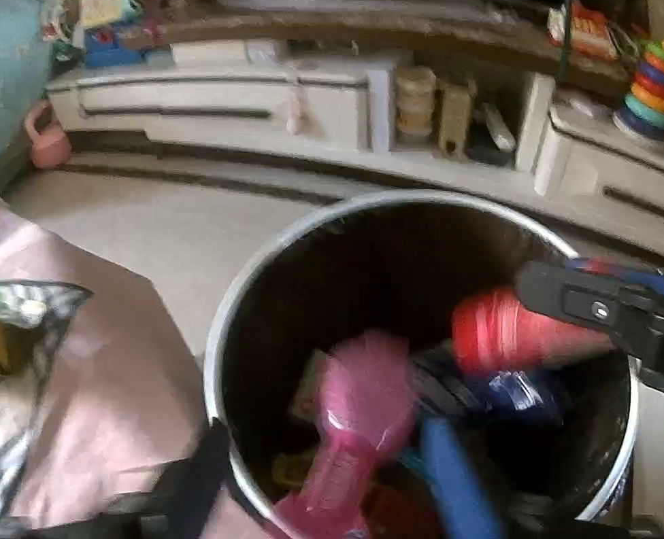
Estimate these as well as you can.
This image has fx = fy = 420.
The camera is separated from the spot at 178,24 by 91.8 cm.
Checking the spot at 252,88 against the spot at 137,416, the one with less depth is the spot at 137,416.
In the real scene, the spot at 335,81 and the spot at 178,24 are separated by 46.7 cm, point to point.
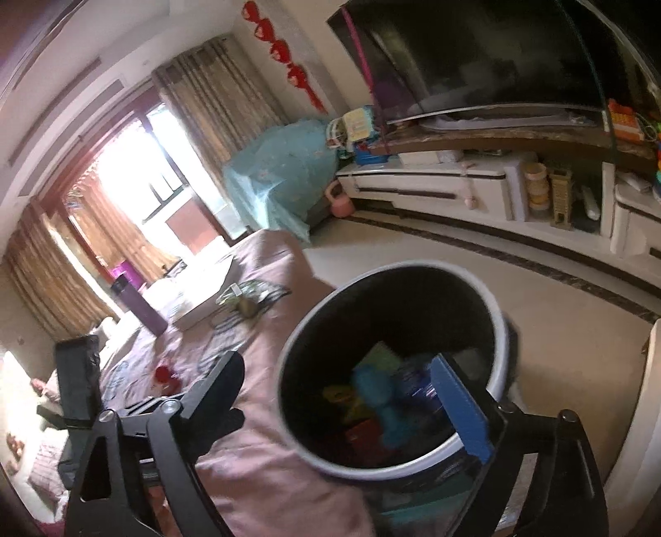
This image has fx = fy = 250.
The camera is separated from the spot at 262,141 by 186.3 cm.
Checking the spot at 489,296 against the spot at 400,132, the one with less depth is the spot at 489,296.
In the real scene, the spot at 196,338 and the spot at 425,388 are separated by 41.9 cm, point to point.
